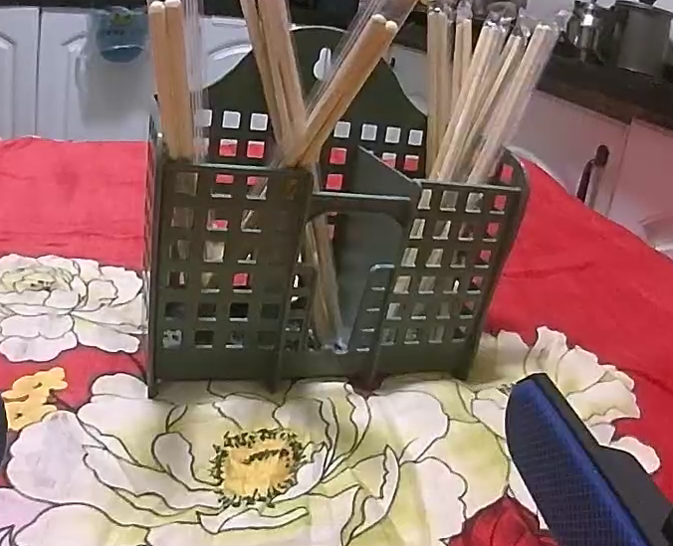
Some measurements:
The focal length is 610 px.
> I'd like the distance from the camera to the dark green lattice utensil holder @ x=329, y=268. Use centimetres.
28.0
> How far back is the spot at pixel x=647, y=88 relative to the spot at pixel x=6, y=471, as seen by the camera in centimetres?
37.3
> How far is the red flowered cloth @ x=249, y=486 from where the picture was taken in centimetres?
21.8
